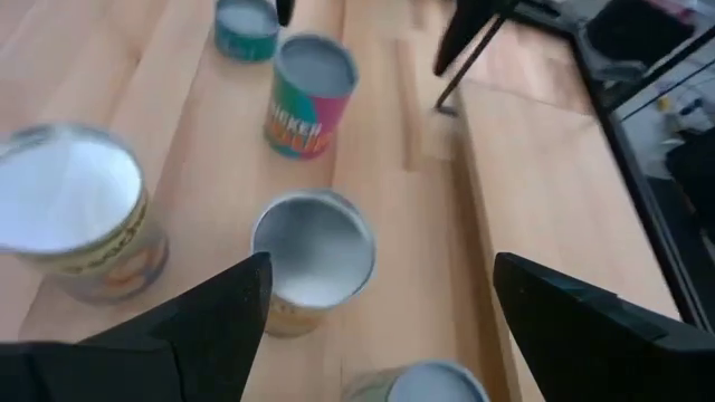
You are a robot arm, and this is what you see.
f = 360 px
<question>Tap the chicken soup can located at (x=314, y=70) on its right side, camera view. Does the chicken soup can located at (x=314, y=70) end up farther or closer, relative to the tuna can located at (x=80, y=229)?</question>
<answer>closer</answer>
<question>If this image were a map with north pointing down, which of the tuna can located at (x=80, y=229) or the blue-grey-topped can located at (x=247, y=27) would lie further north?</question>
<answer>the tuna can</answer>
<question>Is it false or true that the blue-grey-topped can located at (x=247, y=27) lies on the side of the tuna can located at (x=80, y=229) opposite the left?</question>
<answer>true</answer>
<question>A crop window starts centred on the image; to move it farther from the blue-grey-topped can located at (x=247, y=27), should it slide right or left?</question>
<answer>right</answer>
<question>Reading the picture as a north-up map, is the blue-grey-topped can located at (x=247, y=27) further north than the tuna can located at (x=80, y=229)?</question>
<answer>yes</answer>
